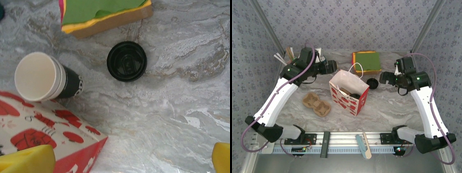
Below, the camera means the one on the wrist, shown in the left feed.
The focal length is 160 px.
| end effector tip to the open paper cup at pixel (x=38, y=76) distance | 28 cm |
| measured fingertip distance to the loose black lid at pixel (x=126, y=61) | 29 cm |
